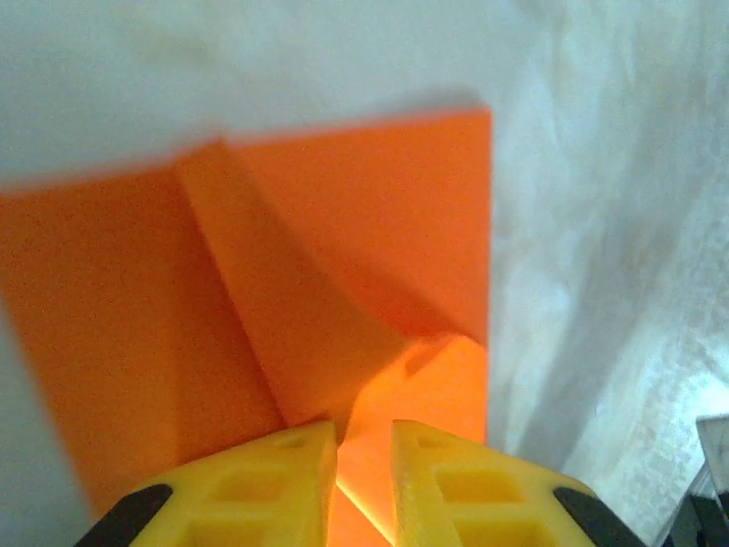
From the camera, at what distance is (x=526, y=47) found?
110 millimetres

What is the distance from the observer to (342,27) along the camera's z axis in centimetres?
7.5

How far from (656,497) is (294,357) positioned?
395mm

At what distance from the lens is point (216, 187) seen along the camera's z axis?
6.8cm

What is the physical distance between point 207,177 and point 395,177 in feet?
0.128

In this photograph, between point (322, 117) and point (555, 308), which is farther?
point (555, 308)

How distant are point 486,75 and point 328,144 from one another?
0.048 meters

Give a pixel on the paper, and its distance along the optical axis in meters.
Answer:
(342, 262), 0.087 meters

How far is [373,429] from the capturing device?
0.102m

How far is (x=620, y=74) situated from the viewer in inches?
5.75

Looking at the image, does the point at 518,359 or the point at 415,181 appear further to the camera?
the point at 518,359

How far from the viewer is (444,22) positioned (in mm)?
90

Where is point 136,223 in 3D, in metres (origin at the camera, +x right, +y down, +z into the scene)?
(-0.030, -0.007, 0.061)

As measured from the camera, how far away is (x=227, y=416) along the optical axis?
0.255 feet

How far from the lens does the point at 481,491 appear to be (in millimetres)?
71

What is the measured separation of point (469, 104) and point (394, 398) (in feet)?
0.228

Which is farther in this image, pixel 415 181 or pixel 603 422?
pixel 603 422

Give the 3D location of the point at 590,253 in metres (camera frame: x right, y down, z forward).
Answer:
(0.085, -0.009, 0.162)
